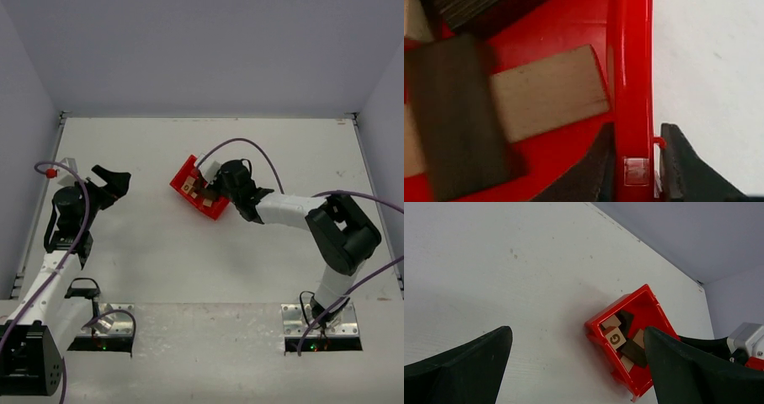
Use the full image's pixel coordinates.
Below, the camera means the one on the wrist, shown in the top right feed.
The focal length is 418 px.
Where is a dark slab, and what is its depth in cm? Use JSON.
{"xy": [458, 118], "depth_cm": 18.4}
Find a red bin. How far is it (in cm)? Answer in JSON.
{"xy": [635, 2], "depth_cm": 11.3}
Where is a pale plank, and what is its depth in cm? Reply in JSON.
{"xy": [547, 95], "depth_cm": 20.3}
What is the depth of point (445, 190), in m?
0.178
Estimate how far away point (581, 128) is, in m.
0.213
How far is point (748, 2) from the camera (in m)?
0.289
